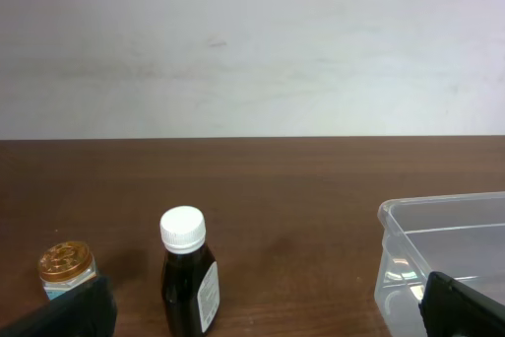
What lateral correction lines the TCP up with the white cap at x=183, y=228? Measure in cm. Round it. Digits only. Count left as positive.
+6
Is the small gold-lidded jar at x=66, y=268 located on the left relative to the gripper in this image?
yes
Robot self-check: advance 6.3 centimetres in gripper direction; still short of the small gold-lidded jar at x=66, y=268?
yes
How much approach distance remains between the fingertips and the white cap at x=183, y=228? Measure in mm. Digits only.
105
